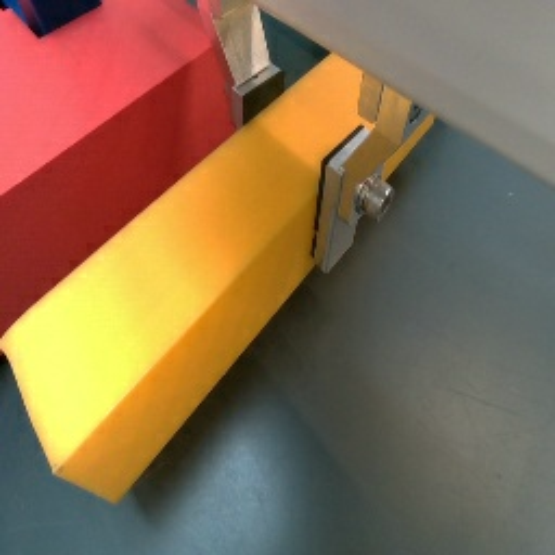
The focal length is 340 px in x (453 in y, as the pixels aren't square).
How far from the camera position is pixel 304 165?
11.7cm

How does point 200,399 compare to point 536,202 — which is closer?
point 200,399

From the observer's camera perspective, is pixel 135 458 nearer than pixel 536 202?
Yes

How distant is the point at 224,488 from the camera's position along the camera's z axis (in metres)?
0.127

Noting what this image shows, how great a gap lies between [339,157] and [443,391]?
0.294 feet

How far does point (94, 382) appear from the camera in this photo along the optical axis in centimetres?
8.4

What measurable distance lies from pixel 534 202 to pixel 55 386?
0.752 feet

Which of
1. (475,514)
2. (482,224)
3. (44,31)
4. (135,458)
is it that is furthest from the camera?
(482,224)

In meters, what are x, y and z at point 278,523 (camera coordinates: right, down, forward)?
(0.003, 0.066, 0.122)

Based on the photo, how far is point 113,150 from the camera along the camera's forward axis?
14.2cm

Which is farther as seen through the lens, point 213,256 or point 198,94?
point 198,94

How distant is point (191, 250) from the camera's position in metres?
0.101

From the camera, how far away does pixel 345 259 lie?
6.71 inches

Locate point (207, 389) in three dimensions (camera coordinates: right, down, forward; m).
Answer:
(-0.022, 0.028, 0.115)

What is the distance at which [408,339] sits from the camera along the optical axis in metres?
0.152

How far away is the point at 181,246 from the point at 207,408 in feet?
0.200

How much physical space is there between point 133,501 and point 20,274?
81 millimetres

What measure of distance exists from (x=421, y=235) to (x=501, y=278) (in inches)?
1.58

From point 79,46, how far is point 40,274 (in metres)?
0.081

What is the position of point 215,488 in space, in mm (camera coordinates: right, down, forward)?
(-21, 59, 127)

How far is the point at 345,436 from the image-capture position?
135mm

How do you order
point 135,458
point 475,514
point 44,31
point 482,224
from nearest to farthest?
point 135,458, point 475,514, point 44,31, point 482,224

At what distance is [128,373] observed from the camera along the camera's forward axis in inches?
3.36
